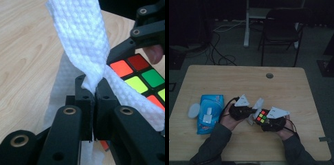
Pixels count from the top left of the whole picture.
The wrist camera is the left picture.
closer: point (153, 49) or point (96, 87):
Point (96, 87)
farther from camera (point (48, 25) vs point (81, 90)):
Point (48, 25)
the white dimpled wipe at (84, 38) depth from viewpoint:
8.8cm
